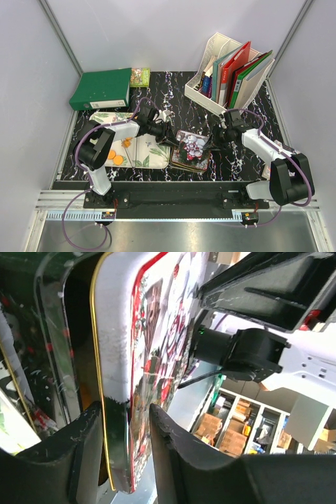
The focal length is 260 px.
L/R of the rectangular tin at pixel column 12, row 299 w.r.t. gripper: Left.
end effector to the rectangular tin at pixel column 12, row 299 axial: 1cm.
